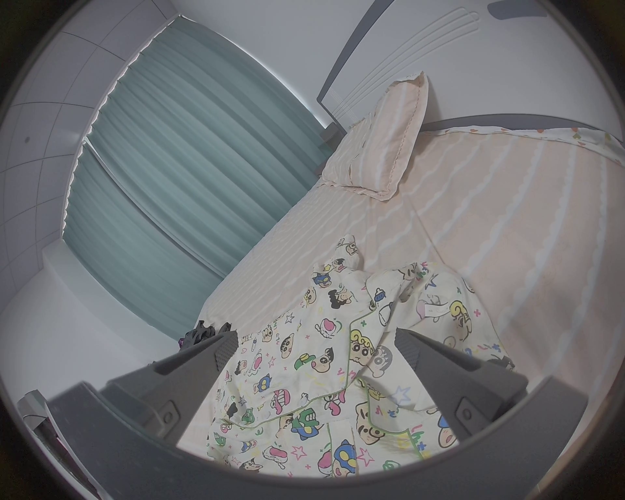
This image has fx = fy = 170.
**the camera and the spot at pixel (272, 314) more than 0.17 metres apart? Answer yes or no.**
Yes.

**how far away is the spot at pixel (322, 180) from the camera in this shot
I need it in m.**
Approximately 1.00 metres.

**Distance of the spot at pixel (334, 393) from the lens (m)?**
Approximately 0.18 metres.

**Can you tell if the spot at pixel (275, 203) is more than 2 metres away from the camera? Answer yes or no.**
No.

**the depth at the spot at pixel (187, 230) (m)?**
Approximately 1.39 metres.

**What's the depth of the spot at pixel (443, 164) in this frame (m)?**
Approximately 0.31 metres.

